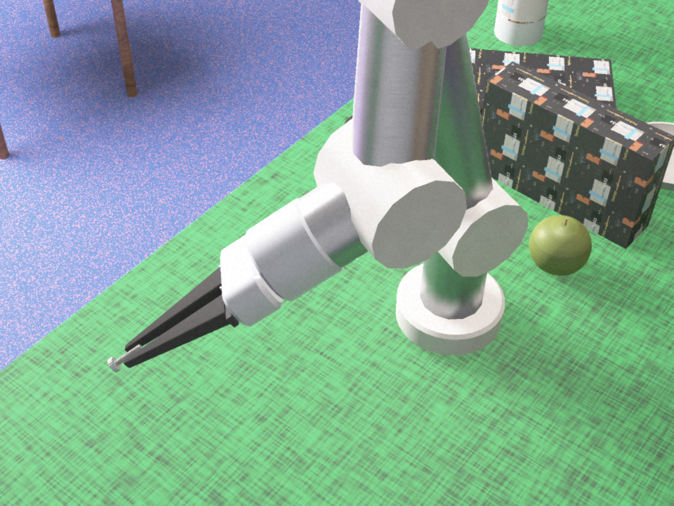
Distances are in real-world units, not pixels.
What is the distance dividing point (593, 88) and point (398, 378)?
1.891 feet

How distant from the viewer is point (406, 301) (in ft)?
3.658

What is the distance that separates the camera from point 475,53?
1.467m

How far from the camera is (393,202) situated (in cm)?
78.7

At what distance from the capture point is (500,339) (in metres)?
1.123

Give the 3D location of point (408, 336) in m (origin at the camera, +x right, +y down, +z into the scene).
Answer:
(0.081, 0.094, 1.113)

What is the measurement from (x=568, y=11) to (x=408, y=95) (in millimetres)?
928

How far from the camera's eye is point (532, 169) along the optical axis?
4.132ft

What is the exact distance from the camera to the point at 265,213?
1.267 meters

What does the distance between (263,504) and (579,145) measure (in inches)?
22.29

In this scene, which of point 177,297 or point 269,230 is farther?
point 177,297

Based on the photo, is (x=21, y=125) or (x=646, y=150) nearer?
(x=646, y=150)

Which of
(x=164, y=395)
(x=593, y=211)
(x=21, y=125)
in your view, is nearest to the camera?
(x=164, y=395)

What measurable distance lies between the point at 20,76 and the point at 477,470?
6.769 ft

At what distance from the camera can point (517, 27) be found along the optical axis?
4.986ft

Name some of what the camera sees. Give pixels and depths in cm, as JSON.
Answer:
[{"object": "bolt", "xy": [117, 362], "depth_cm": 91.3}]

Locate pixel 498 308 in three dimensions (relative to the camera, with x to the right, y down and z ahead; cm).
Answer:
(18.2, 6.3, 110.8)

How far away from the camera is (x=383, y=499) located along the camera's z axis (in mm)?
976
